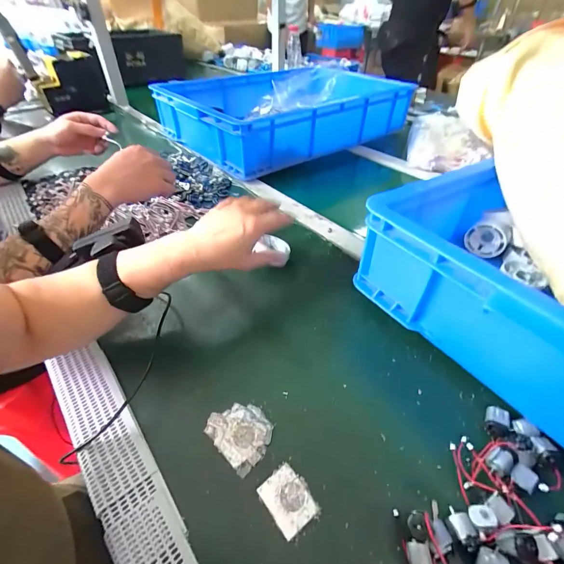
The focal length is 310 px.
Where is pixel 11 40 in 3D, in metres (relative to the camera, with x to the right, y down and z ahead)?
(-0.833, -0.742, 0.968)

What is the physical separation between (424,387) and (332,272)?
0.19 m

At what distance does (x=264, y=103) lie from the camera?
94.3 centimetres

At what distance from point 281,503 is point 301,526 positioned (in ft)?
0.08

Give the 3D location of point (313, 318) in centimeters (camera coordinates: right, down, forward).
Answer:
(4.3, 5.0, 42.9)

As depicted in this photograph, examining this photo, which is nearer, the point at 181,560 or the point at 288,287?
the point at 181,560

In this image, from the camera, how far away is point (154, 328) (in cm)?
42.9

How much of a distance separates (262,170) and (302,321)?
42.0cm

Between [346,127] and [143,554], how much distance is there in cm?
85.8

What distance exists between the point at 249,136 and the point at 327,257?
32.2 cm

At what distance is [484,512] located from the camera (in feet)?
0.81

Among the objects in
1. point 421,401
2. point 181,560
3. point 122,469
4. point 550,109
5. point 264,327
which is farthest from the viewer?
point 550,109

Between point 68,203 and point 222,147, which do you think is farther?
point 222,147

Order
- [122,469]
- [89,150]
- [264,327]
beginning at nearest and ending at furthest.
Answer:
[122,469] → [264,327] → [89,150]

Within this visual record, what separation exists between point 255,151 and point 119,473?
1.971 feet

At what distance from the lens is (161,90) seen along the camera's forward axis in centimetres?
78.7

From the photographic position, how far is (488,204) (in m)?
0.49

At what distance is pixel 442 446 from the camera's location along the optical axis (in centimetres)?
30.1

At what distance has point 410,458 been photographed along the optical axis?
0.981ft

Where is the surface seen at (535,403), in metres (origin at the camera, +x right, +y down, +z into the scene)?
(0.229, 0.110, 0.285)

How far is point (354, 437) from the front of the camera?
0.31 m

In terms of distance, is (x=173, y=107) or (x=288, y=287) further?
(x=173, y=107)

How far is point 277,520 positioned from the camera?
10.50 inches
